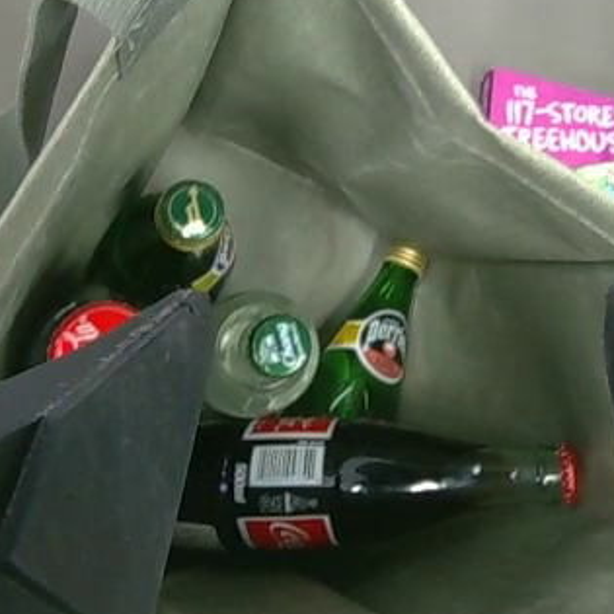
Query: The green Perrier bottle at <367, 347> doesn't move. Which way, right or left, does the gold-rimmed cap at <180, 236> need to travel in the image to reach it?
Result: Right
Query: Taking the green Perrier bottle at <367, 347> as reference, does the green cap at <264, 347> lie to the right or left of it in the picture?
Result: Left
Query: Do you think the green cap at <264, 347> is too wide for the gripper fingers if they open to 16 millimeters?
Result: Yes
